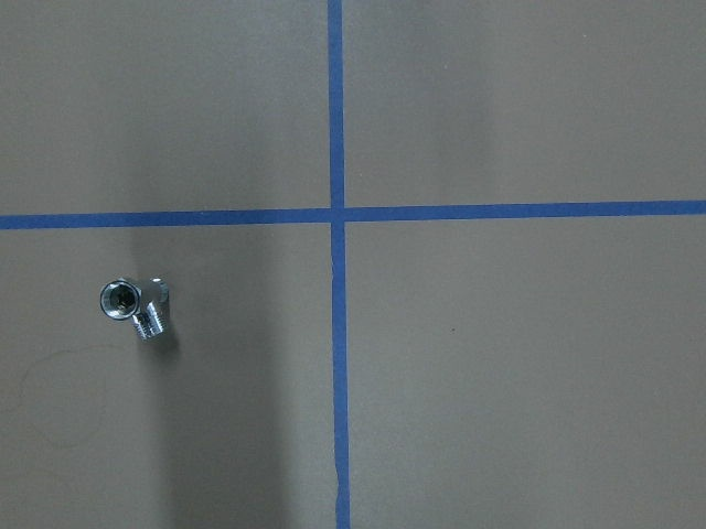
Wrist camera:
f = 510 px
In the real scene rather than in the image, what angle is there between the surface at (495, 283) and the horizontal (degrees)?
0
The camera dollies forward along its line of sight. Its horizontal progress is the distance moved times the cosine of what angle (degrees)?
88
